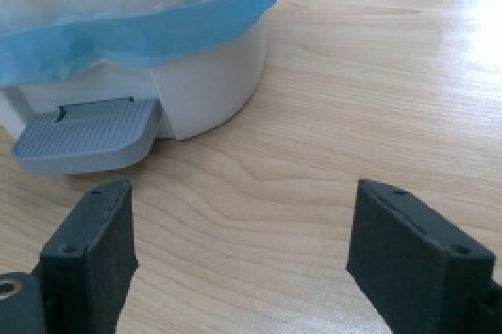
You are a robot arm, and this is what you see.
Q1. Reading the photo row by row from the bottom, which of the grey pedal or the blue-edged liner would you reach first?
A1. The grey pedal

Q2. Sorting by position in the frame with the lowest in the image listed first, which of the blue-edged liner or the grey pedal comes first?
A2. The grey pedal

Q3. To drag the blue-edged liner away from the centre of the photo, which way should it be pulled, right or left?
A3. Left

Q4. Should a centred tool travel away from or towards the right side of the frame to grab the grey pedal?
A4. Away from

